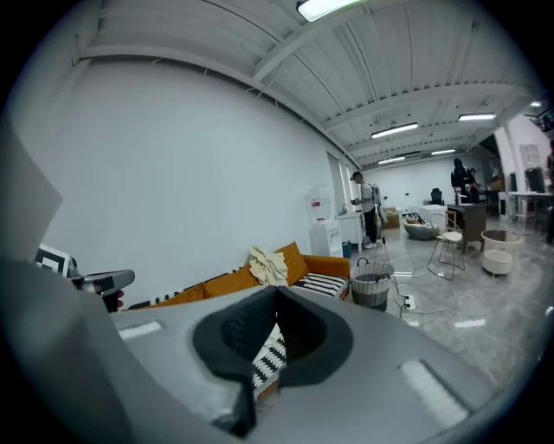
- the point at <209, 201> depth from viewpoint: 920 mm.
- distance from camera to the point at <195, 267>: 805 mm.
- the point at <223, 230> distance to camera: 990 mm.
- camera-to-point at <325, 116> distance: 2192 mm.
